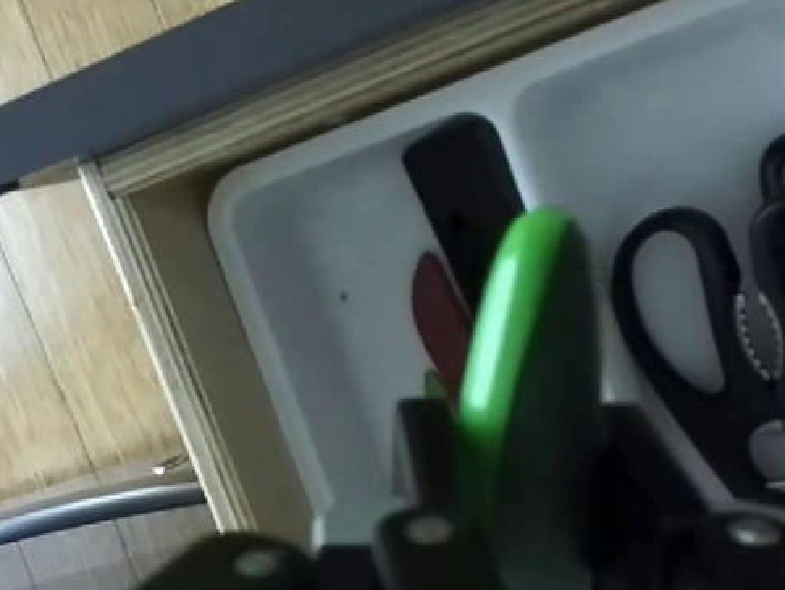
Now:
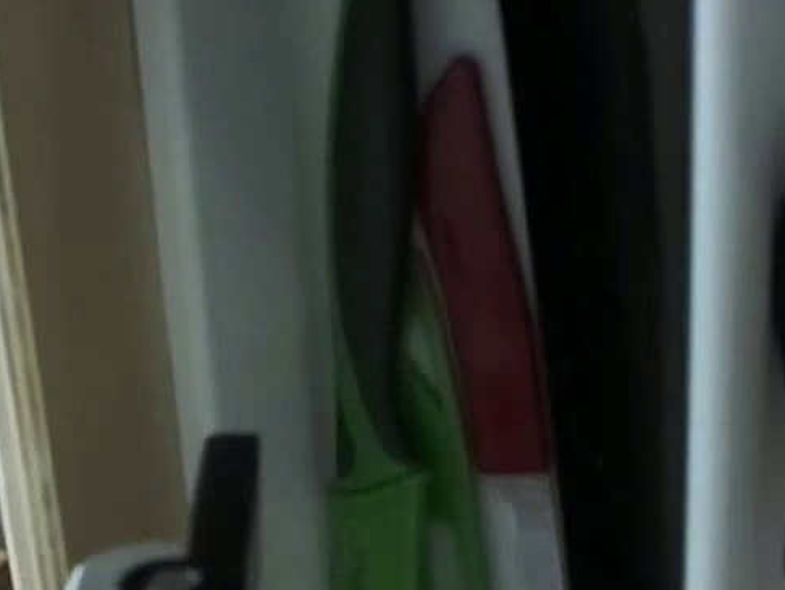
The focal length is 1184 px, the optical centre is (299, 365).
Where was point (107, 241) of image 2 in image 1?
[253, 416]
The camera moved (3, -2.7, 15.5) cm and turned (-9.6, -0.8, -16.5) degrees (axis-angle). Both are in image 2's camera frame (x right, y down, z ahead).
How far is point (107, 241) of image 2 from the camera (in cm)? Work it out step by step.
In image 1: (253, 416)
Lens distortion: small
With the camera's turn undone = (253, 416) rotated by (9.6, 0.8, 16.5) degrees = (285, 207)
Parallax in x = 285 - 107 = 178 px
Pixels from centre = 285 - 299 = -14 px
Depth = (focal length · move right - pixels from centre · move ahead) / parallax = (1184 · 3 - (-14) · 15.5) / 178 = (3552 - (-217)) / 178 = 3769 / 178 = 21.2 cm
